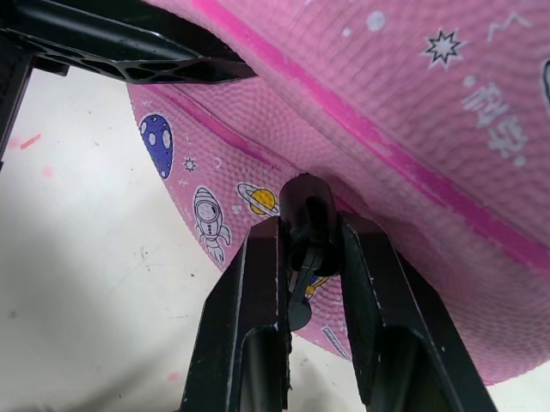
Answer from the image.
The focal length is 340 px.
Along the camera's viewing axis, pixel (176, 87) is 11.1 centimetres out.
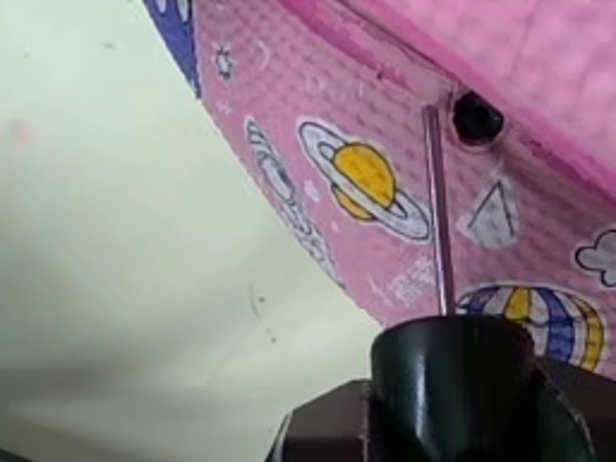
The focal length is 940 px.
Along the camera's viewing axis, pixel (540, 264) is 12.0 centimetres out.
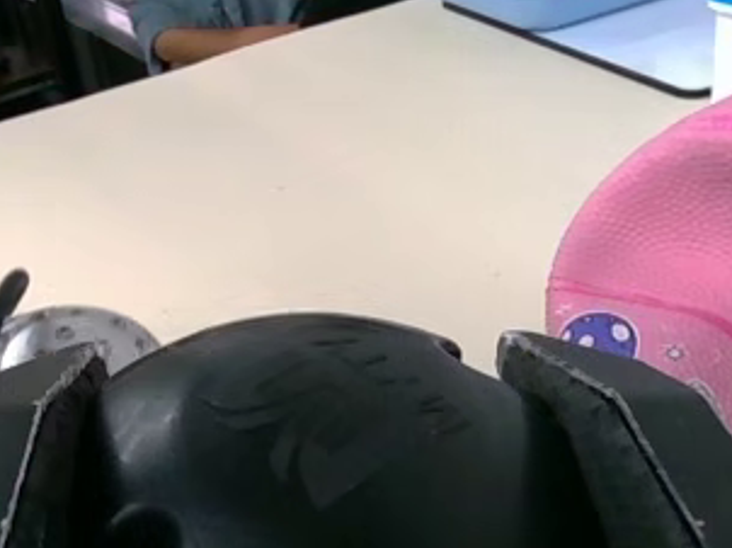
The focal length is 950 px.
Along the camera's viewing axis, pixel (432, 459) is 7.4 centimetres out.
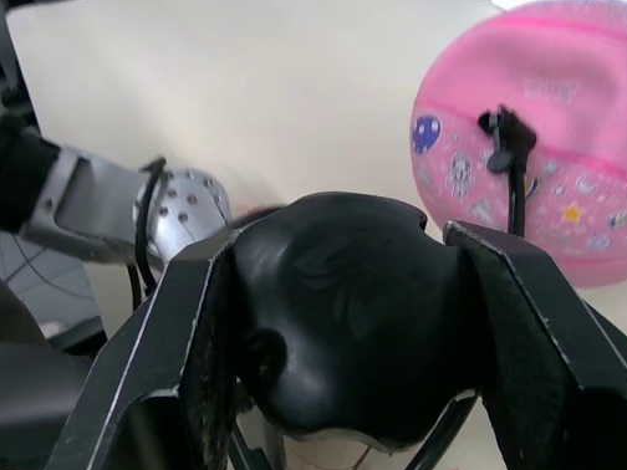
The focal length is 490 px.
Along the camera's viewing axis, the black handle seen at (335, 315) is 7.3 centimetres out.
